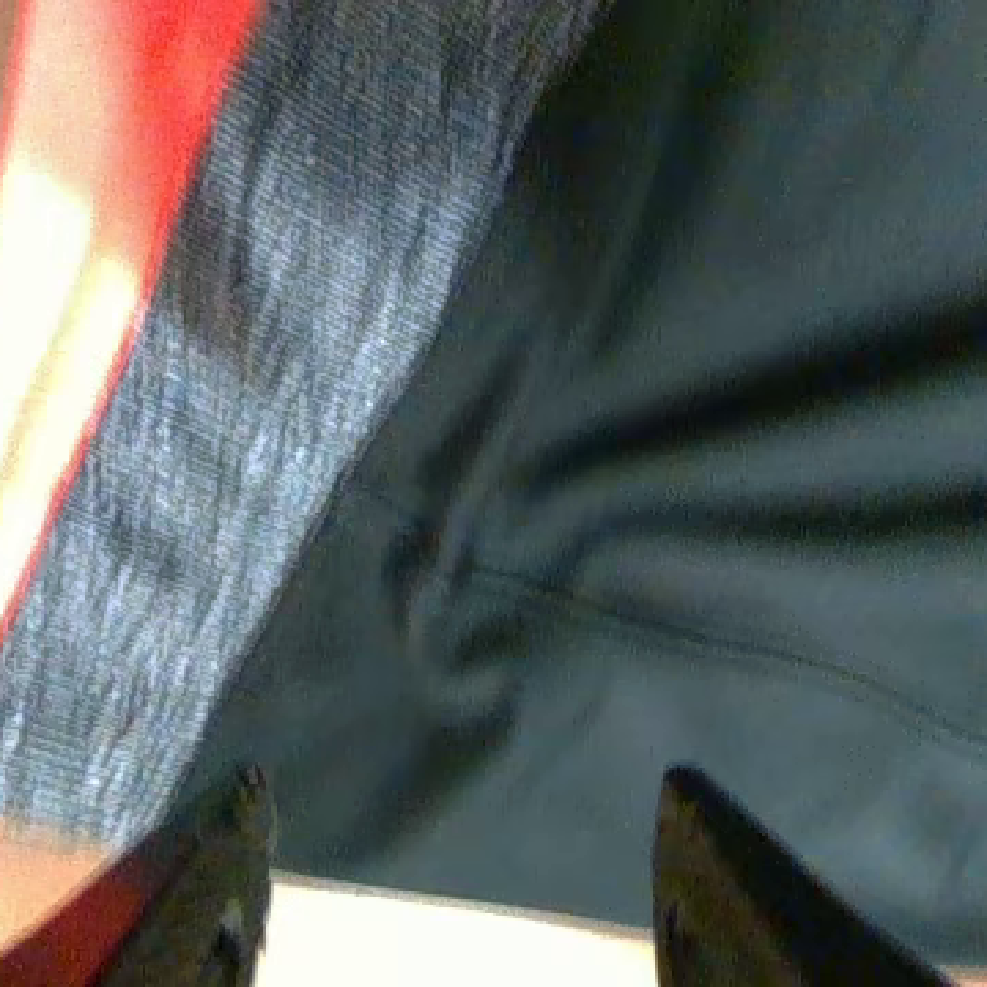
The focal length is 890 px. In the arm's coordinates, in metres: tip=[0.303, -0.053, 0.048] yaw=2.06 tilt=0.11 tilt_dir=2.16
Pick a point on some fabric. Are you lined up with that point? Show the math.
Fabric: pixel (821, 511)
Going straight down, the gripper lands at: (404, 543)
Gap right in the picture: about 0.072 m
Gap up in the picture: about 0.004 m
Picture right, in the arm's axes = (cos(yaw), sin(yaw)) = (cos(2.06), sin(2.06)) = (-0.470, 0.883)
Picture up, in the arm's axes = (-sin(yaw), cos(yaw)) = (-0.883, -0.470)
Move = gap right * picture right + gap up * picture up = 0.072 * (-0.470, 0.883) + 0.004 * (-0.883, -0.470) = (-0.037, 0.062) m
Goal = tip + move = (0.303, -0.053) + (-0.037, 0.062) = (0.266, 0.009) m
Length of the move = sqrt((-0.037)^2 + 0.062^2) = 0.072 m
Lined up (within 0.02 m)? 0.072 >= 0.02, so no
